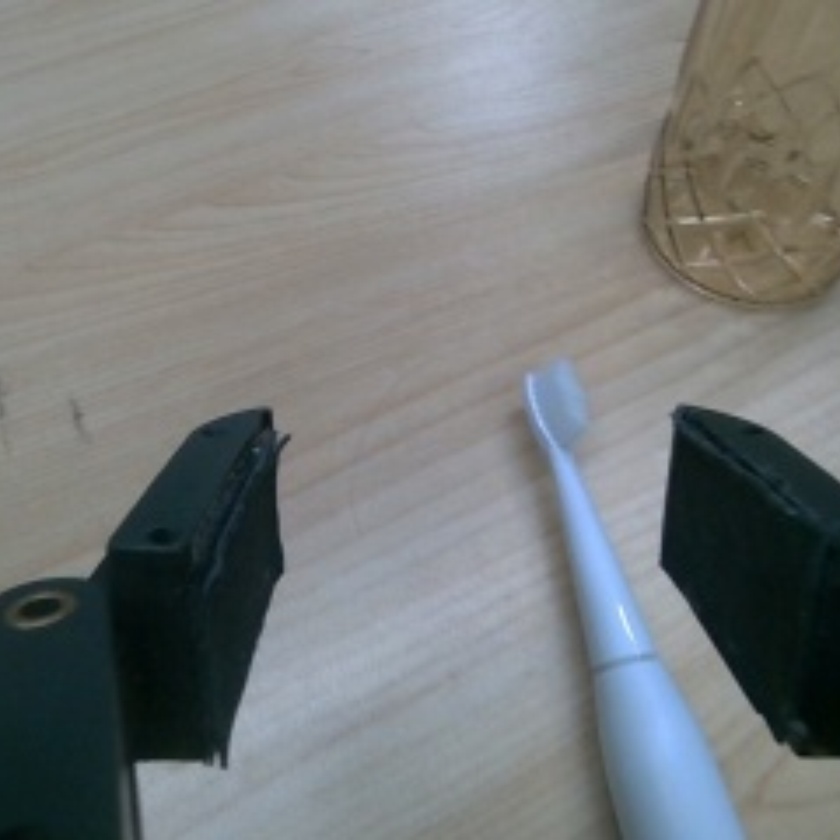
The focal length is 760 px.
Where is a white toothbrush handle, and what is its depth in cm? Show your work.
Pixel: (670, 799)
Opposite edges: (608, 776), (706, 739)
Apparent size = sqrt((706 - 608)^2 + (776 - 739)^2) = 105 px
Physical size: about 2.3 cm
Depth = focal length * physical size / apparent size = 760 * 2.3 / 105 = 16.6 cm
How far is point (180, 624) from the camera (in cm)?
7.2
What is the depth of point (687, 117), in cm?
21.4
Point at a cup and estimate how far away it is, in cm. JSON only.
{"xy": [834, 92], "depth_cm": 17.3}
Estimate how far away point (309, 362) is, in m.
0.23
